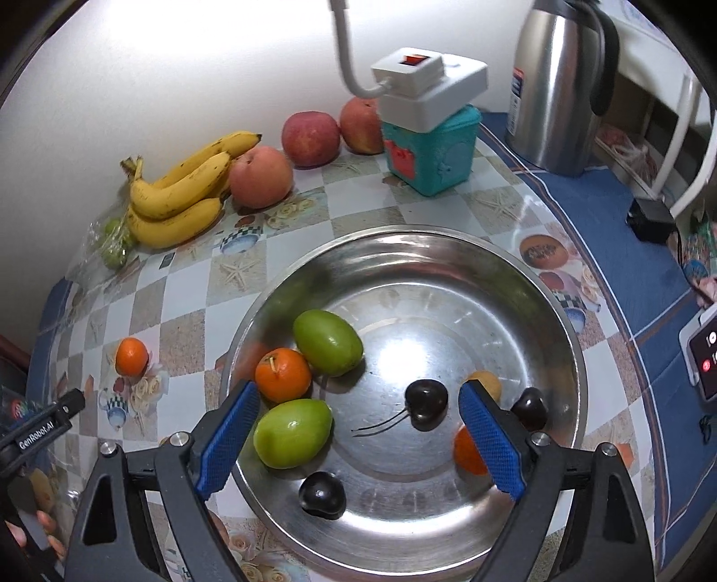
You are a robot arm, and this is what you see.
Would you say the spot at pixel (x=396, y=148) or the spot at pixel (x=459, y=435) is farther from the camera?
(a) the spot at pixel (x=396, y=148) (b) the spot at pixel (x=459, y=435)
(a)
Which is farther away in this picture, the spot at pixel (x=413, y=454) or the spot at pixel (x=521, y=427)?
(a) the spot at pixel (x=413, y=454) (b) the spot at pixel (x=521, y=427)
(a)
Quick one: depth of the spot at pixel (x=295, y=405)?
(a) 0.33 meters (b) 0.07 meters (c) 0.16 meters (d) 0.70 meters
(c)
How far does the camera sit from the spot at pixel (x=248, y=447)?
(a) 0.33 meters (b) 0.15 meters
(b)
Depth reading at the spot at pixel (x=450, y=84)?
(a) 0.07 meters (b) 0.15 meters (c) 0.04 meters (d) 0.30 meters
(b)
